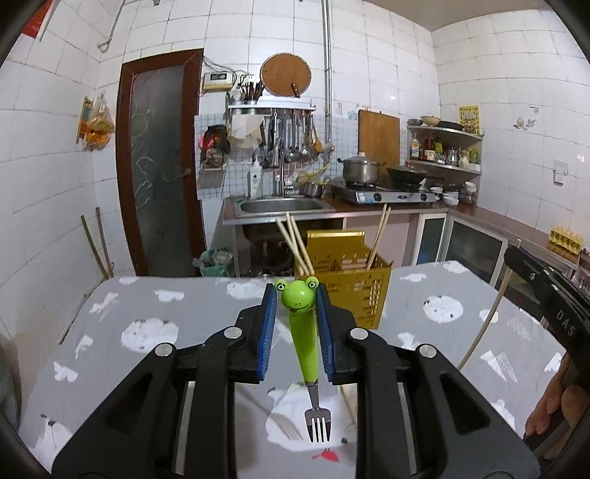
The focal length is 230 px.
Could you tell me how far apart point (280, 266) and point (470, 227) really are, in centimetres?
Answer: approx 133.2 cm
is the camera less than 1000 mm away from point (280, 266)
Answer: No.
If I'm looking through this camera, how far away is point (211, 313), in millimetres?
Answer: Maybe 406 mm.
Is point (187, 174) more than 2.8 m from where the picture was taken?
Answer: No.
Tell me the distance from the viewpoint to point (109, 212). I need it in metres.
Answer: The camera is 1.281 m from point (109, 212).
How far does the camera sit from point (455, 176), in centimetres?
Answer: Depth: 174.1 cm.
